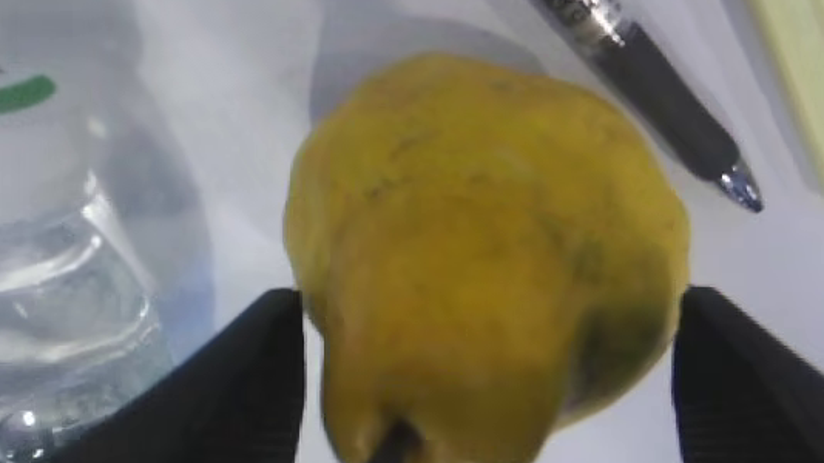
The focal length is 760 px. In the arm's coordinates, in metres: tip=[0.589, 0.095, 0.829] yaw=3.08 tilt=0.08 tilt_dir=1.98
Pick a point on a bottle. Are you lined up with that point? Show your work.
Bottle: at (71, 337)
Spot straight below the gripper: (490, 342)
Gap right in the picture ≈ -0.074 m
Gap up in the picture ≈ -0.011 m
Picture right, in the arm's axes = (cos(yaw), sin(yaw)) = (cos(3.08), sin(3.08)) = (-0.998, 0.062)
Picture up, in the arm's axes = (-sin(yaw), cos(yaw)) = (-0.062, -0.998)
Move = gap right × picture right + gap up × picture up = -0.074 × (-0.998, 0.062) + (-0.011) × (-0.062, -0.998) = (0.075, 0.006) m
Goal = tip + move = (0.589, 0.095) + (0.075, 0.006) = (0.664, 0.101) m
Length of the move = √(0.075² + 0.006²) = 0.075 m
Lined up (within 0.02 m)? 0.075 ≥ 0.02, so no
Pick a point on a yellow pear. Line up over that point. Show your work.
Yellow pear: at (486, 226)
Spot straight below the gripper: (490, 342)
Gap right in the picture ≈ -0.002 m
Gap up in the picture ≈ 0.025 m
Picture right, in the arm's axes = (cos(yaw), sin(yaw)) = (cos(3.08), sin(3.08)) = (-0.998, 0.062)
Picture up, in the arm's axes = (-sin(yaw), cos(yaw)) = (-0.062, -0.998)
Move = gap right × picture right + gap up × picture up = -0.002 × (-0.998, 0.062) + 0.025 × (-0.062, -0.998) = (0.000, -0.025) m
Goal = tip + move = (0.589, 0.095) + (0.000, -0.025) = (0.589, 0.070) m
Length of the move = √(0.000² + (-0.025)²) = 0.025 m
Lined up before the move (within 0.02 m)? 0.025 ≥ 0.02, so no
